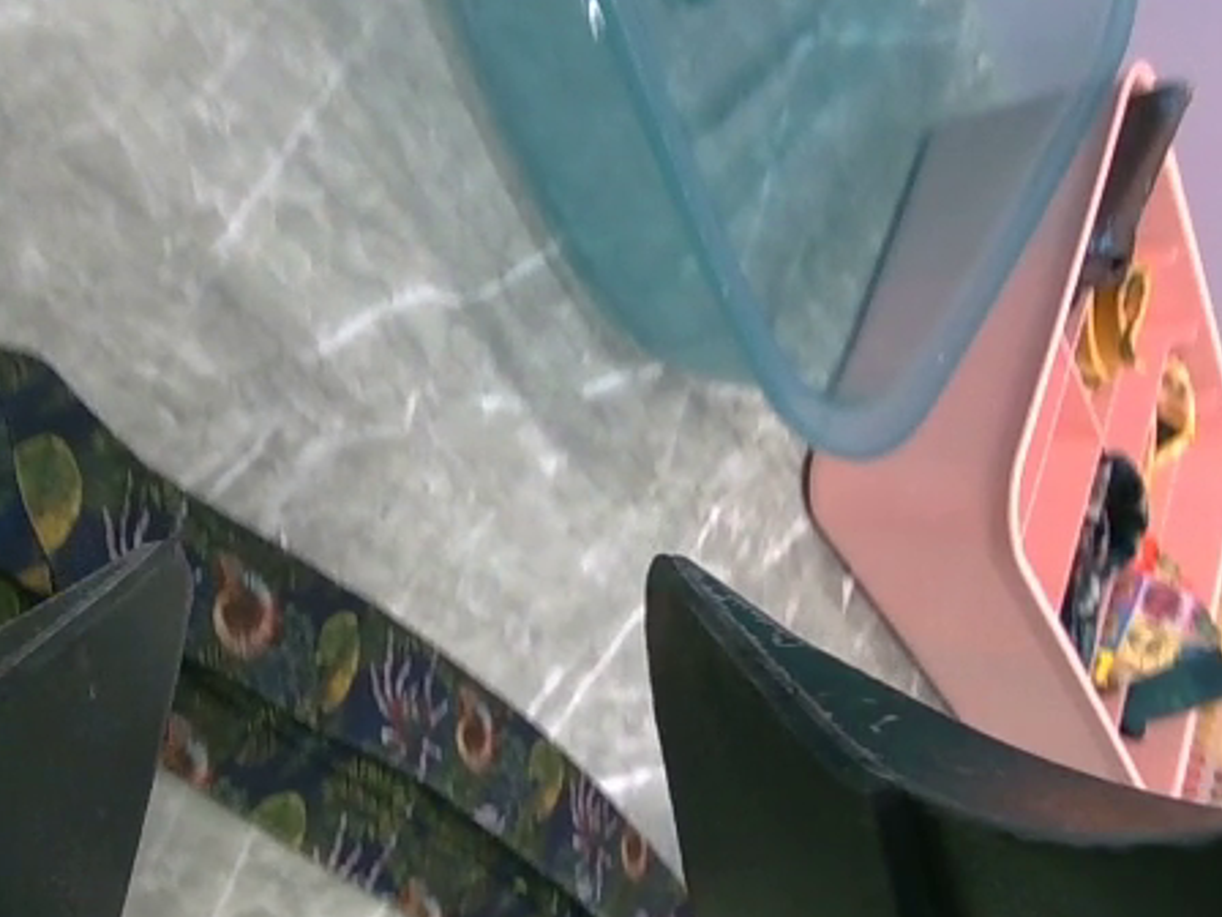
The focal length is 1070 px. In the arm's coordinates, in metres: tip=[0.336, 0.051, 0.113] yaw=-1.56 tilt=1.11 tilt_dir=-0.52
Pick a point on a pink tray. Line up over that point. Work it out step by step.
Pink tray: pixel (953, 528)
Going straight down, the gripper lands at: (112, 534)
Gap right in the picture ≈ 0.289 m
Gap up in the picture ≈ -0.009 m
Picture right, in the arm's axes = (cos(yaw), sin(yaw)) = (cos(-1.56), sin(-1.56)) = (0.011, -1.000)
Picture up, in the arm's axes = (-sin(yaw), cos(yaw)) = (1.000, 0.011)
Move = gap right × picture right + gap up × picture up = 0.289 × (0.011, -1.000) + (-0.009) × (1.000, 0.011) = (-0.006, -0.289) m
Goal = tip + move = (0.336, 0.051) + (-0.006, -0.289) = (0.330, -0.238) m
Length of the move = √((-0.006)² + (-0.289)²) = 0.289 m
Lined up already (within 0.02 m)? 0.289 ≥ 0.02, so no
